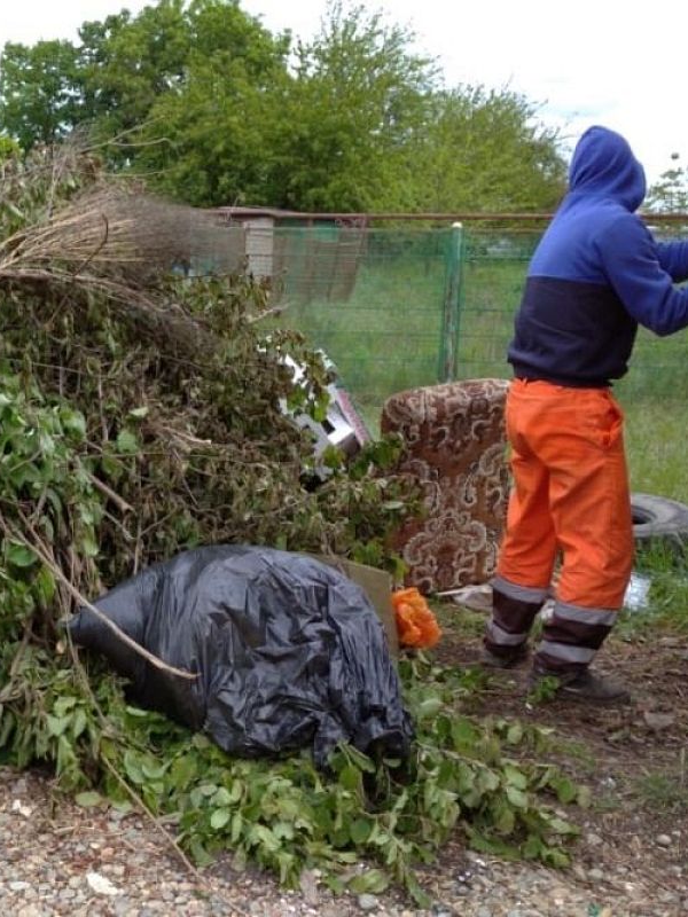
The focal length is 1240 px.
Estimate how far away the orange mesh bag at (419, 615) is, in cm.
453.5
